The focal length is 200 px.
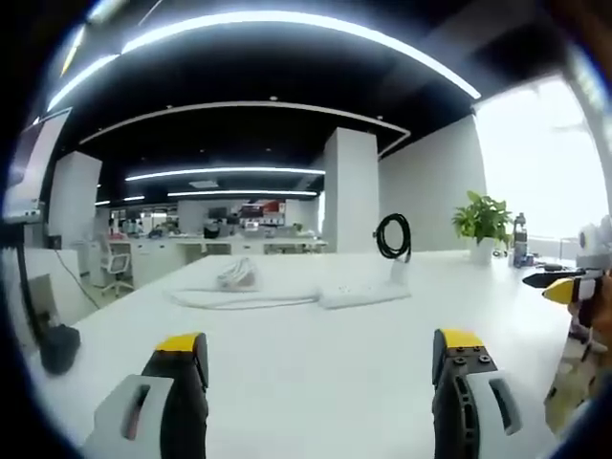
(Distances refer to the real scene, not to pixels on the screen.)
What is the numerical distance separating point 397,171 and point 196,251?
11.924ft

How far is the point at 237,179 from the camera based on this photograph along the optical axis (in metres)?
4.875

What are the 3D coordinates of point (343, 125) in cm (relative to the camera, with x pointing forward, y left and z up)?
(313.3, -50.2, 201.1)

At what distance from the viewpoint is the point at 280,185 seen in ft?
17.351

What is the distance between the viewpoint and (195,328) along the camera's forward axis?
0.232 metres

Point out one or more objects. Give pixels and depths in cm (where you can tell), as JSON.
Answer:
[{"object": "stand", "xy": [399, 272], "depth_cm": 39.5}, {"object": "monitor", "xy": [29, 163]}, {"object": "potted plant", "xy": [483, 225], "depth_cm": 72.0}, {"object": "white power strip", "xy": [365, 295], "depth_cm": 36.4}, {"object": "bottle", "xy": [518, 241]}, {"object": "white desk", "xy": [316, 373], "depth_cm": 16.6}]

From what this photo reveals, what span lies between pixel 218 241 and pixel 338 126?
265.9 cm

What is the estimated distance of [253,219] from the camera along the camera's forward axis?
4403mm

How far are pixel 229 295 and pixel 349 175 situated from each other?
9.761ft

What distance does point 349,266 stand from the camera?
792 mm

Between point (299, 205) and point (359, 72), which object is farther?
point (299, 205)

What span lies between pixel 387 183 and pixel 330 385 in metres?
4.071

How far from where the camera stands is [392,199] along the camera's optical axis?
3.626 meters

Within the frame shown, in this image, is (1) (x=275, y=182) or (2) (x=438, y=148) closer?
(2) (x=438, y=148)

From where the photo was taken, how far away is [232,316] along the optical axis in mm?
288

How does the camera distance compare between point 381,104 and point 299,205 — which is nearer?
point 381,104

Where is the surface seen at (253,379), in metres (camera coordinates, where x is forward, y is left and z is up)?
(0.150, 0.057, -0.130)

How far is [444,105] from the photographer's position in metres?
1.953
